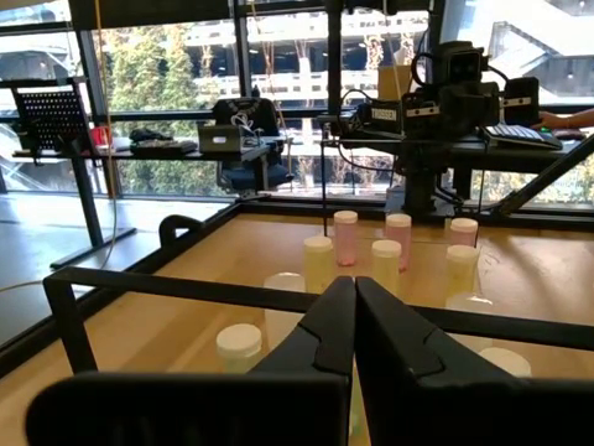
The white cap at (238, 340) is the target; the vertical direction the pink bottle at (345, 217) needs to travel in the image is down.
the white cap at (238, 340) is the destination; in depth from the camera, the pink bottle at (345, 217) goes closer
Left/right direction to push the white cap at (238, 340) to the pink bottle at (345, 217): right.
